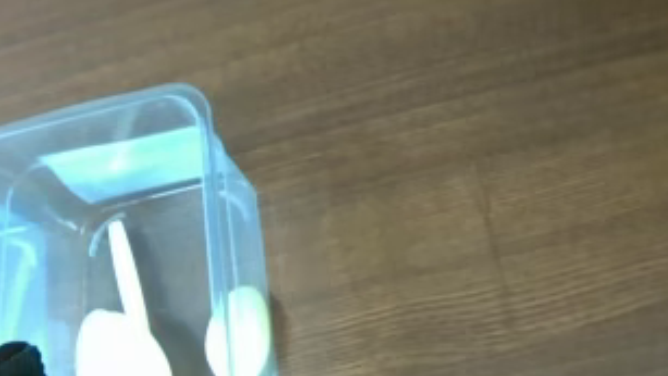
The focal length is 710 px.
> Depth reading at the spot at pixel (168, 118)?
1: 30 inches
2: 15 inches
3: 7 inches
4: 4 inches
2
> whether the spot at pixel (560, 298) is farther from the viewer than the spot at pixel (151, 196)
1: Yes
2: No
2
> Compute the depth of the spot at pixel (477, 151) in camera coordinates.
1: 16 inches
2: 33 inches
3: 147 inches
4: 70 inches
1
> Say the depth of the spot at pixel (186, 301).
1: 32 inches
2: 128 inches
3: 64 inches
4: 16 inches
4
> Please tell me the depth of the spot at pixel (318, 105) as seen from the camera.
1: 6 inches
2: 11 inches
3: 17 inches
3
> Depth estimate for the spot at pixel (288, 5), please.
1: 19 inches
2: 9 inches
1
> Between the spot at pixel (318, 105) and the spot at pixel (477, 151), what's the distance?
1: 3 inches
2: 4 inches
2
